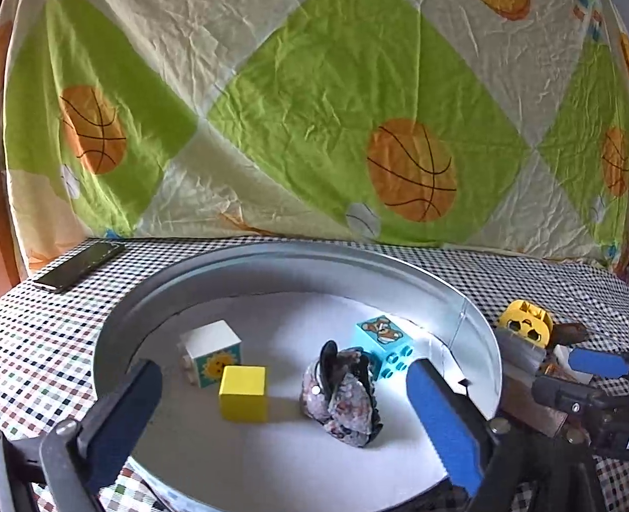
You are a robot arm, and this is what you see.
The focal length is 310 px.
Please report the distance between the lens and the point at (x=433, y=257). A rough figure will do.
Maybe 0.48 meters.

What is the depth value of the point at (x=445, y=201)? A rough figure will do.
The point at (x=445, y=201) sits about 0.46 meters away.

Is the point at (x=474, y=112) less than 0.2 meters away from where the picture was taken?
no

Tell me whether the point at (x=297, y=504) is closer to the camera than the point at (x=296, y=161).
yes

How far is the point at (x=297, y=504) to the point at (x=474, y=112)? A rough figure will do.
It comes to 0.53 meters.

What's the depth to the point at (x=204, y=178)? A rough figure will do.
0.45 meters or so.

